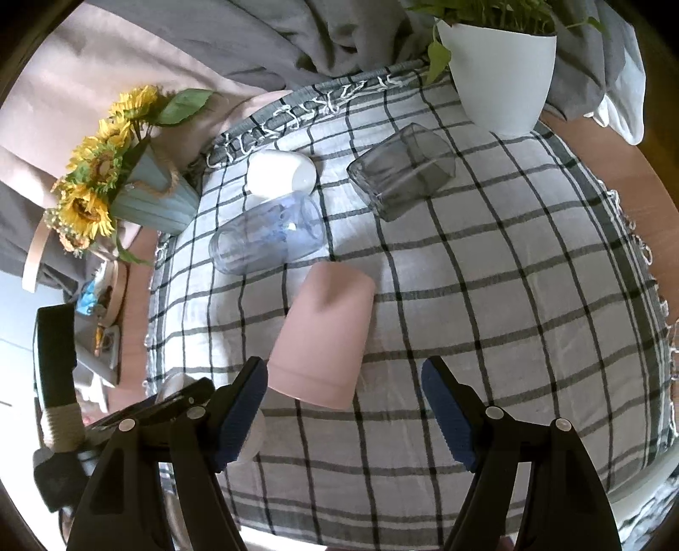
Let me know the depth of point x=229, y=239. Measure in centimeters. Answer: Close to 25.4 centimeters.
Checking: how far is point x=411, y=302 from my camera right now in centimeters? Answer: Roughly 22.9 centimeters from the viewpoint.
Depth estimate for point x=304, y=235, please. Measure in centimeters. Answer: 24.6 centimeters from the camera.
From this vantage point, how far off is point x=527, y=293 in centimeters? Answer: Somewhere near 19.1 centimeters.
